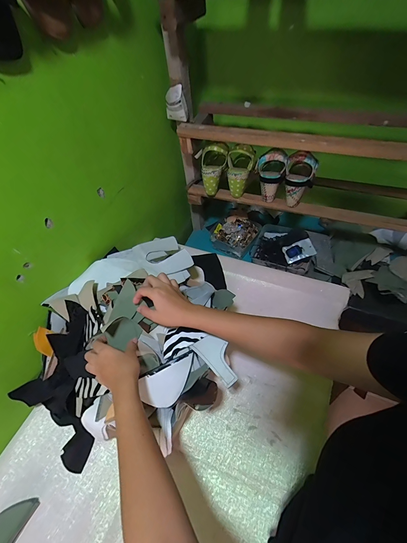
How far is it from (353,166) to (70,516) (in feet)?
3.788

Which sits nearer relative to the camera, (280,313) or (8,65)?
(8,65)

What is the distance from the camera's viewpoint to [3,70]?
1.203 feet

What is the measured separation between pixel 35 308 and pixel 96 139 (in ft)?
1.289

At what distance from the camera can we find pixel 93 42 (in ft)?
1.616

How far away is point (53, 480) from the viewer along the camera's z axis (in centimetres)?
49.5

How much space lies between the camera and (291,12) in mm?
656

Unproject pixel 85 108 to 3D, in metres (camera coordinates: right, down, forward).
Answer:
(-0.246, -0.339, 0.532)

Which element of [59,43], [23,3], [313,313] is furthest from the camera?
[313,313]

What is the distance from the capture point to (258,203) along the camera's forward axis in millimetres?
804

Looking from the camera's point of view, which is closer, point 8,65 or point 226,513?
point 8,65

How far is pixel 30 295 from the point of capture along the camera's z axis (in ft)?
1.649

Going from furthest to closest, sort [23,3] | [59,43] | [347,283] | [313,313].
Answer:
[347,283] > [313,313] > [59,43] > [23,3]

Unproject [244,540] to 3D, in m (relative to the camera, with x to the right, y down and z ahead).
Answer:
(0.069, 0.453, 0.432)

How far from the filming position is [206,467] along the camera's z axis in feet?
1.631

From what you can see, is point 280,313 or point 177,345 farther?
point 280,313

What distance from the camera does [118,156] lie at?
2.157ft

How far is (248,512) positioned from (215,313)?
355 millimetres

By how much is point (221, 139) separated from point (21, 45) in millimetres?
455

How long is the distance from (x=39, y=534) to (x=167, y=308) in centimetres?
45.4

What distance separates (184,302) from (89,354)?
0.198 meters

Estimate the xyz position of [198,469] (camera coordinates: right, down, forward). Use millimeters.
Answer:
(-10, 384, 497)

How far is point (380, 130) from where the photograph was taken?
2.358 feet
